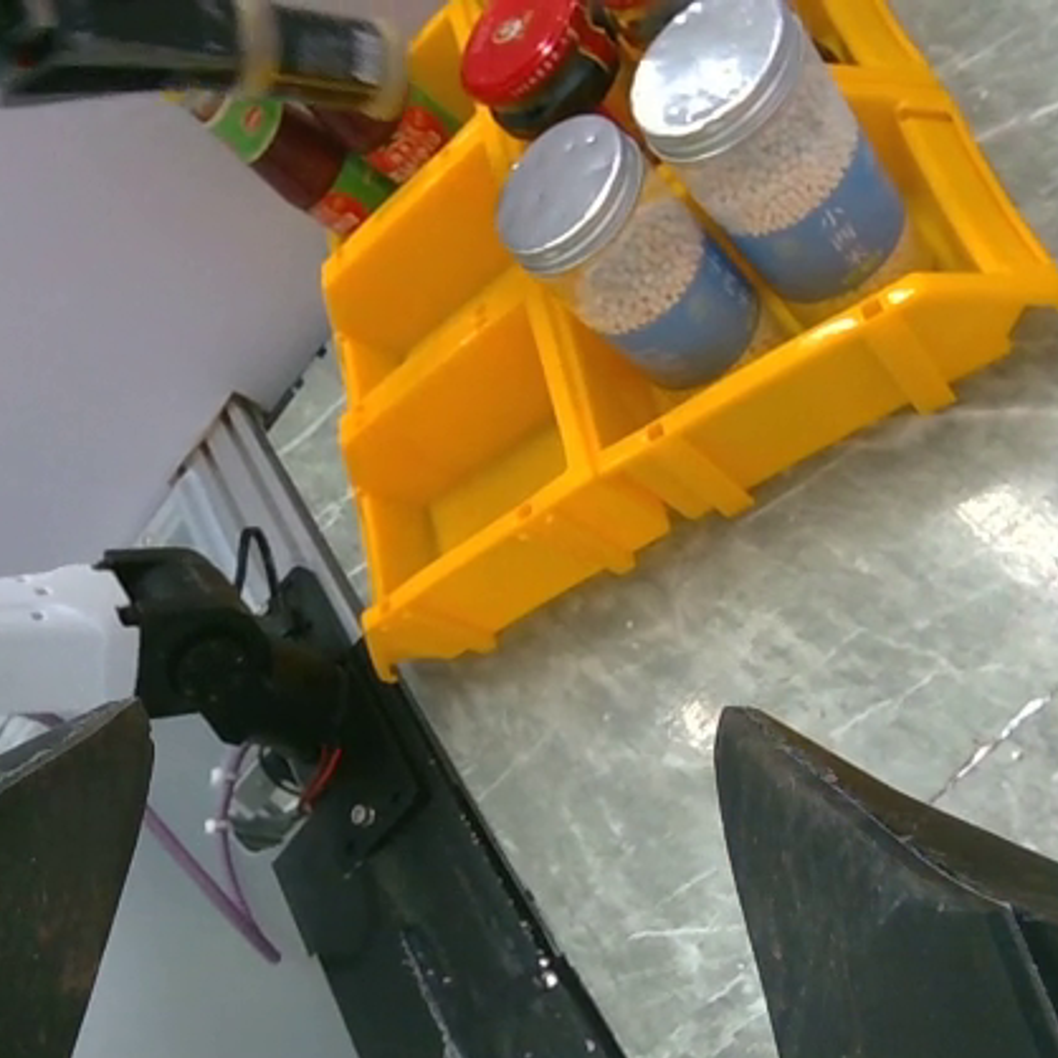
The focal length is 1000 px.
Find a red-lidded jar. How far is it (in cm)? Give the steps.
Location: (540, 62)
Edge pixels: (461, 76), (619, 55)
Apparent size = √((619 - 461)² + (76 - 55)²) = 159 px
True size ≈ 7.0 cm
Distance from the camera = focal length · true size / apparent size = 1000 · 7.0 / 159 = 44.0 cm
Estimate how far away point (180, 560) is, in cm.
51.6
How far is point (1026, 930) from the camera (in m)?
0.066
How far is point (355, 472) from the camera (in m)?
0.547
